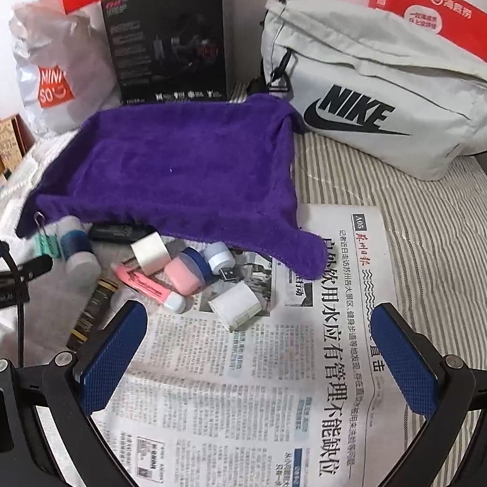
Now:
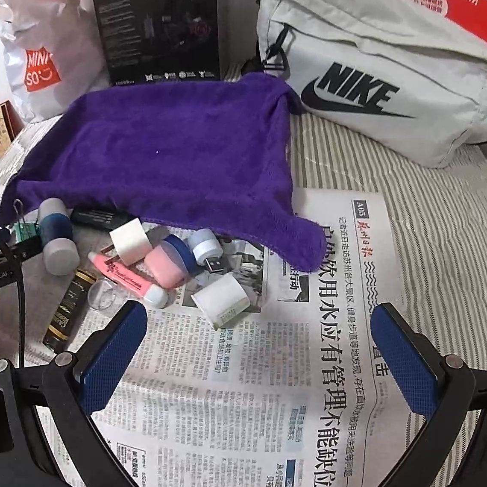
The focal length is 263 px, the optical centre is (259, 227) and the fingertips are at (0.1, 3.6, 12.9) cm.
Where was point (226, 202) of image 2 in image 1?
[237, 218]
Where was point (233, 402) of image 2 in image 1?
[246, 394]
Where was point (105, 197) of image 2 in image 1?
[123, 212]
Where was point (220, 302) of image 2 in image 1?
[234, 307]
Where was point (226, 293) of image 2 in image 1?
[239, 299]
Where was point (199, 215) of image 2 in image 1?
[213, 230]
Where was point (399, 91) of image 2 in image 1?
[395, 110]
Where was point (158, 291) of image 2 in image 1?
[177, 298]
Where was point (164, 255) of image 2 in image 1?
[182, 265]
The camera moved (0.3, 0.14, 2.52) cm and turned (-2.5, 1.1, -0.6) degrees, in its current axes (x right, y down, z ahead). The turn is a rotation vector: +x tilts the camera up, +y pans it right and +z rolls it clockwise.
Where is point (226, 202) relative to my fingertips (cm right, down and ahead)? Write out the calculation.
Match in image 1: (237, 218)
Lens distortion: small
Corrected for the turn = (237, 218) rotated by (2.5, -1.1, 0.6) degrees = (232, 206)
Shift in x = 232 - 226 = 6 px, too small to triangulate
Depth: about 19.8 cm
Right of the camera = (x - centre x) * depth / focal length = (226 - 259) * 19.8 / 263 = -2.5 cm
Down from the camera = (y - centre y) * depth / focal length = (202 - 227) * 19.8 / 263 = -1.9 cm
Offset = (right, down, depth) - fingertips = (-2.5, -1.9, 19.8) - (0.1, 3.6, 12.9) = (-2.6, -5.5, 6.9) cm
Between the fingers? no
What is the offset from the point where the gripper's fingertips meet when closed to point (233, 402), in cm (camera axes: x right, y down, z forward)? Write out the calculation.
Match in image 1: (246, 394)
Lens distortion: large, but it mostly cancels out here
Corrected for the turn = (246, 394) rotated by (2.5, -1.1, 0.6) degrees = (240, 378)
Shift in y = 378 - 402 = -24 px
Pixels from centre = 378 - 227 = 151 px
Depth = (focal length * move down - pixels from centre * move ahead) / shift = (263 * 0.14 - 151 * 2.52) / (-24) = (36.82 - 380.52) / (-24) = -343.7 / (-24) = 14.3 cm
Right of the camera: about -1.7 cm
Down from the camera: about 11.3 cm
Offset = (right, down, depth) - fingertips = (-1.7, 11.3, 14.3) - (0.1, 3.6, 12.9) = (-1.8, 7.7, 1.4) cm
Between the fingers? no
